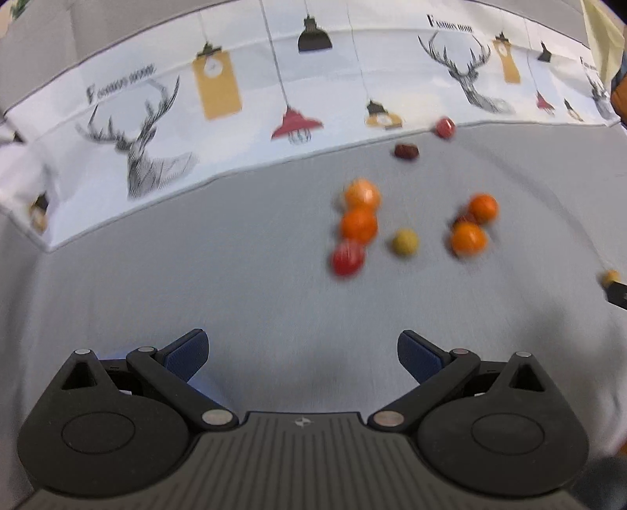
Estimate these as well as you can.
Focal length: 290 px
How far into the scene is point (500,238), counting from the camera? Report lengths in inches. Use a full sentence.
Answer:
The range from the camera to point (500,238) is 10.8 inches.
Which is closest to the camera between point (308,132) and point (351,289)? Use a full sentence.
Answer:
Of point (308,132) and point (351,289), nearest the camera position is point (351,289).
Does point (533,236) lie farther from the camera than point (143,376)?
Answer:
Yes
